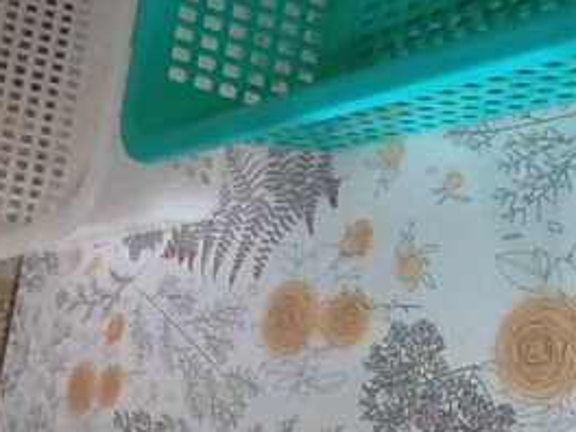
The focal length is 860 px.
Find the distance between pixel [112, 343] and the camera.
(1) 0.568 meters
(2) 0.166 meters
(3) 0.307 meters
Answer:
(1) 0.568 meters
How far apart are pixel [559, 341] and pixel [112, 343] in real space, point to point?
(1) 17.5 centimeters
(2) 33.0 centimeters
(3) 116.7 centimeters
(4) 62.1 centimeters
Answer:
(2) 33.0 centimeters
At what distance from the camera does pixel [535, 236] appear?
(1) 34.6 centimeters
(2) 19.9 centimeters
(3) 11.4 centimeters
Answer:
(1) 34.6 centimeters
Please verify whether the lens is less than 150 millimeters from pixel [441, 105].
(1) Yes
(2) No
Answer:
(2) No
